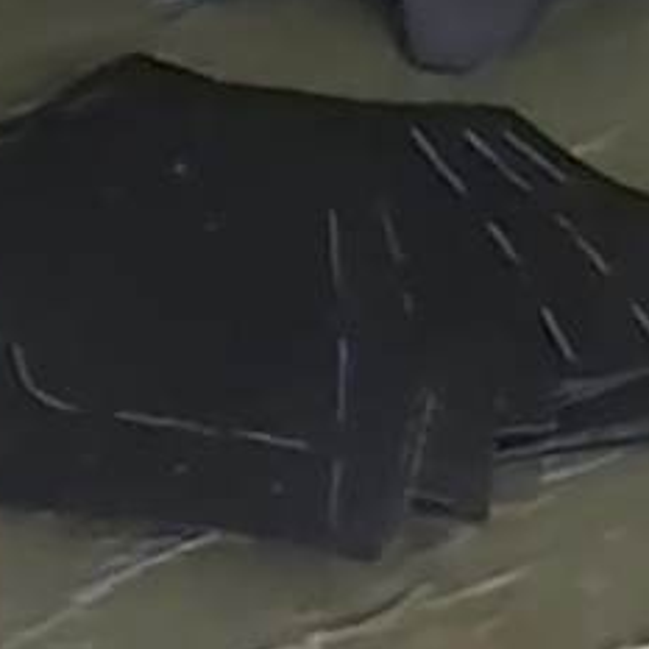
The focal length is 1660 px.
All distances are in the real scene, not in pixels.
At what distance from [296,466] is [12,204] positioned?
0.100 m

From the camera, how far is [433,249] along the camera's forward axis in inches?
14.79

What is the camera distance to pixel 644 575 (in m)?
0.350

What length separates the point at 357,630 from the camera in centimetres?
34.4

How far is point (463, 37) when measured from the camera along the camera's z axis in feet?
1.440

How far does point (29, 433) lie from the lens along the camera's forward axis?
0.360 m

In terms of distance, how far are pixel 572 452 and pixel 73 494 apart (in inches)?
4.26

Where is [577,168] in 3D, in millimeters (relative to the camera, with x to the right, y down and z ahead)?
(63, -39, 414)

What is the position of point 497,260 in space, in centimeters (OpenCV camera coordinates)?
(3.9, -1.5, 37.7)

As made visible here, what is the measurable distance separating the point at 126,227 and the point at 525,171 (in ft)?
0.329

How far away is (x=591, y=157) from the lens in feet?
1.373

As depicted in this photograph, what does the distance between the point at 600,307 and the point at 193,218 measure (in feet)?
0.310

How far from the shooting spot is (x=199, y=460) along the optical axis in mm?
346

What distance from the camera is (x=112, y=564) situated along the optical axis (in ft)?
1.150

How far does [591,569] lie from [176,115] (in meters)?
0.142

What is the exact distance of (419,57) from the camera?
17.25 inches

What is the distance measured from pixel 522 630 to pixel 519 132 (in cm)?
13.3

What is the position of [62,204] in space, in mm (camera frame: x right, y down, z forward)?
(-61, -28, 385)
